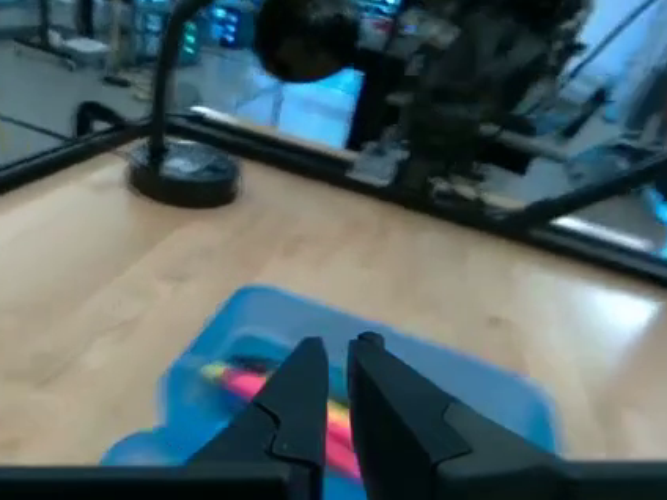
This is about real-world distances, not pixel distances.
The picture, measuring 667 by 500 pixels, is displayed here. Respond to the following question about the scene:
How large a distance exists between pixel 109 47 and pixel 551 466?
13.903ft

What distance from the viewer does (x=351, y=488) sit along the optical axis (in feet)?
0.859

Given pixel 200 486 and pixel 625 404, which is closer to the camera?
pixel 200 486

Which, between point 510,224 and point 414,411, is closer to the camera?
point 414,411

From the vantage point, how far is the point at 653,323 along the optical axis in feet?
1.812

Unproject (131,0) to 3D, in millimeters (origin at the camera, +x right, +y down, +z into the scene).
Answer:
(-1465, -1804, 3582)

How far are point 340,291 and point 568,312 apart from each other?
24.0 centimetres

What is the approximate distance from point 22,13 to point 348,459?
5130mm

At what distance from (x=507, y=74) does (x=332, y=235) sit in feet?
0.730

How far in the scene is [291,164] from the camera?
2.233 feet

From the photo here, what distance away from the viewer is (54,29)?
3.727 m

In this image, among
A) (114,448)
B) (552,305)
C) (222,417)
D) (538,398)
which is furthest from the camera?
(552,305)

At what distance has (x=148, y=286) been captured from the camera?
15.26 inches

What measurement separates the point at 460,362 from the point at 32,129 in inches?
114.93

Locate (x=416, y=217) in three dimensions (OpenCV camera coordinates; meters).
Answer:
(0.101, -0.040, 0.652)

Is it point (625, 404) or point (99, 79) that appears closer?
point (625, 404)

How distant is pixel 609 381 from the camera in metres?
0.437

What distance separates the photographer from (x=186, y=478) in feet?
0.113

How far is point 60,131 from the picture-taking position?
8.675 ft

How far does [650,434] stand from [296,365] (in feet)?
1.303

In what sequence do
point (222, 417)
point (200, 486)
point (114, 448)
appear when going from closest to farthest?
point (200, 486), point (114, 448), point (222, 417)

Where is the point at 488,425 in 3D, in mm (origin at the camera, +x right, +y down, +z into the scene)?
(20, 23, 70)

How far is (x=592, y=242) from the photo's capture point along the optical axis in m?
0.673
